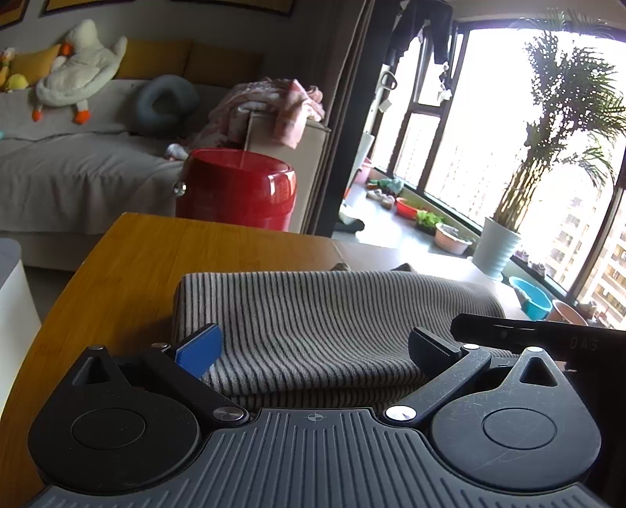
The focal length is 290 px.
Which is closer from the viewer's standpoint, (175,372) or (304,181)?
(175,372)

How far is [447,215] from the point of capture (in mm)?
2515

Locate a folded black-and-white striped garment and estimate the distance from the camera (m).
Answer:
[321,320], 0.166 m

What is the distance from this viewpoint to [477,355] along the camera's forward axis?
86mm

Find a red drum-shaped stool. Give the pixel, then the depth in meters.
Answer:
(234, 187), 0.512 meters

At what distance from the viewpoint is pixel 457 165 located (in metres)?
2.55

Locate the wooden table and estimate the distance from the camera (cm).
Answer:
(156, 254), 25.2 cm

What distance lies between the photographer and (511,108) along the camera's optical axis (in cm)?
186.1

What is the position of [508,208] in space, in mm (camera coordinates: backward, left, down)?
(-1647, -1319, -337)

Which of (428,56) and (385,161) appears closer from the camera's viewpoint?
(428,56)

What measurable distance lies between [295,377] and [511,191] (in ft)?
6.91

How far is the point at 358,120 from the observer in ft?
4.42

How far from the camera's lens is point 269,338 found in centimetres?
14.8

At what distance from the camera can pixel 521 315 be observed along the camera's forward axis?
13.21 inches

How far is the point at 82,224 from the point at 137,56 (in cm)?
100.0

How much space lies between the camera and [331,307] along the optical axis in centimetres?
17.2

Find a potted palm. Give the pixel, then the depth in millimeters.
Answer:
(497,250), 1659 millimeters

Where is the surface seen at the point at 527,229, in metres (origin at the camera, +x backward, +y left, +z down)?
(-1.767, -1.604, -0.218)

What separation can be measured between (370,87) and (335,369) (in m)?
1.46

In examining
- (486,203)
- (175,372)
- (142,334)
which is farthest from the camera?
(486,203)

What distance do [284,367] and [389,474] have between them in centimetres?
9.5
